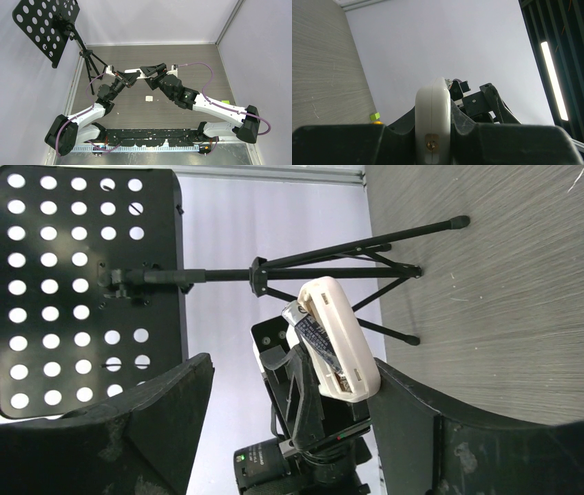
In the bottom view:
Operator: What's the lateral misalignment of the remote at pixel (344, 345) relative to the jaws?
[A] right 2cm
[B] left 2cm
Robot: [A] right 2cm
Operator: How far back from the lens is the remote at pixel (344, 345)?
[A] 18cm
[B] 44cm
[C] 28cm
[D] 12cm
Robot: [D] 12cm
